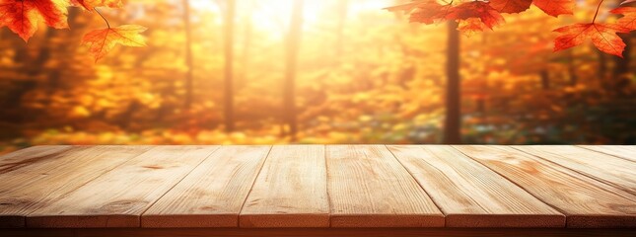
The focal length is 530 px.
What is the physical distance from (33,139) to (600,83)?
8604mm

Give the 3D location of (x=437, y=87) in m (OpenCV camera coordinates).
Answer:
(1.92, -0.50, 8.53)

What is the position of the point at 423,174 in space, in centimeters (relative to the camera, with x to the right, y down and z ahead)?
(28, 15, 142)

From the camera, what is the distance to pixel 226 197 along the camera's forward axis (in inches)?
45.0

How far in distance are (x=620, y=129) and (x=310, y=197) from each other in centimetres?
737

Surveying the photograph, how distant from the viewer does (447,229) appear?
102 centimetres

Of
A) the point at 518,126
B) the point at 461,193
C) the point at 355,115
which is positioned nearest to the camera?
the point at 461,193

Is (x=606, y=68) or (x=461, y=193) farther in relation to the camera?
(x=606, y=68)

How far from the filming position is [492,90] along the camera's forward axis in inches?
325

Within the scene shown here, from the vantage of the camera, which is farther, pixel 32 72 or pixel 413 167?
pixel 32 72

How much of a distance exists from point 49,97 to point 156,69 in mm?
1791

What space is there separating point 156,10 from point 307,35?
3.09m

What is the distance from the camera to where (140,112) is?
1002 cm

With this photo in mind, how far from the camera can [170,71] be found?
1005cm

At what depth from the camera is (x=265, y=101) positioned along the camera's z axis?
10.5 meters

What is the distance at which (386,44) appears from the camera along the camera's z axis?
31.3ft

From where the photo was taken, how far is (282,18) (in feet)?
34.1

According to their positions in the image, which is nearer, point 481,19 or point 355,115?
point 481,19

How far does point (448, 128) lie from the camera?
6.04 meters

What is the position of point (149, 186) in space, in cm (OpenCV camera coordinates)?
(-41, 16, 128)

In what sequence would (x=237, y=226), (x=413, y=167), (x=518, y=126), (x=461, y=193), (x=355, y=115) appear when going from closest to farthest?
(x=237, y=226) → (x=461, y=193) → (x=413, y=167) → (x=518, y=126) → (x=355, y=115)

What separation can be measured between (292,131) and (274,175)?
7.39m

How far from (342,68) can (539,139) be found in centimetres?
417
